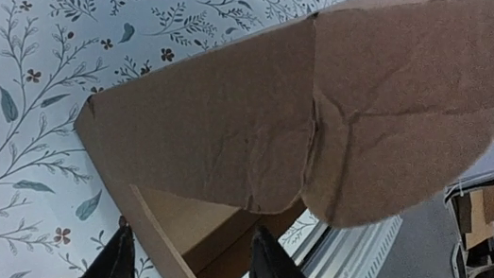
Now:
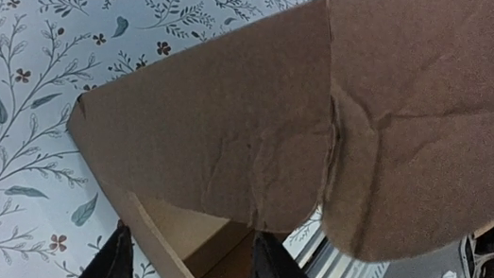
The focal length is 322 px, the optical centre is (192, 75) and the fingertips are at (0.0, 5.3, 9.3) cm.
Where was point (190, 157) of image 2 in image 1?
[195, 152]
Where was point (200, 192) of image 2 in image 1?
[203, 182]
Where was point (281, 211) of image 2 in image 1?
[271, 195]
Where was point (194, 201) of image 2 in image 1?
[196, 191]
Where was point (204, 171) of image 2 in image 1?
[207, 164]
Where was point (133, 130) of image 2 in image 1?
[142, 129]
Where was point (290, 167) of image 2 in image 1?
[280, 158]
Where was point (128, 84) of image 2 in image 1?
[137, 87]
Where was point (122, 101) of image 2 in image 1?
[131, 102]
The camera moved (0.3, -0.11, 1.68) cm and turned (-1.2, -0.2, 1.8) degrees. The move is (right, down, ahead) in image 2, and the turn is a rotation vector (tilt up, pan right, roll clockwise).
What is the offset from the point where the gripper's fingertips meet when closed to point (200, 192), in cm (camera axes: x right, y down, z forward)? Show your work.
In image 1: (203, 182)
Lens distortion: small
Without the rotation = (203, 182) rotated by (1.2, 0.2, -1.8) degrees = (207, 174)
Parallax in y = 174 − 192 = -18 px
Pixels from centre = 174 − 75 = 99 px
Depth = (focal length × move down − pixels from centre × move ahead) ÷ parallax = (322 × (-0.11) − 99 × 1.68) ÷ (-18) = (-35.42 − 166.32) ÷ (-18) = -201.74 ÷ (-18) = 11.2 cm
Right of the camera = (x − centre x) × depth ÷ focal length = (200 − 192) × 11.2 ÷ 322 = 0.3 cm
Down from the camera = (y − centre y) × depth ÷ focal length = (192 − 75) × 11.2 ÷ 322 = 4.1 cm
From the fingertips = (right, down, depth) − fingertips = (0.3, 4.1, 11.2) − (0.0, 5.3, 9.3) = (0.3, -1.2, 1.9) cm
If I closed now, would that point be between the fingertips? no
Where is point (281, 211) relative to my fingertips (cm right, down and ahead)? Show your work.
In image 1: (271, 195)
Lens distortion: significant, but it mostly cancels in the depth
Without the rotation = (271, 195) rotated by (1.2, 0.2, -1.8) degrees = (275, 185)
Parallax in y = 185 − 211 = -26 px
Pixels from centre = 185 − 75 = 110 px
Depth = (focal length × move down − pixels from centre × move ahead) ÷ parallax = (322 × (-0.11) − 110 × 1.68) ÷ (-26) = (-35.42 − 184.8) ÷ (-26) = -220.22 ÷ (-26) = 8.5 cm
Right of the camera ≈ 2.5 cm
Down from the camera ≈ 3.9 cm
From the fingertips = (right, down, depth) − fingertips = (2.5, 3.9, 8.5) − (0.0, 5.3, 9.3) = (2.5, -1.4, -0.8) cm
If I closed now, would that point be between the fingertips? maybe
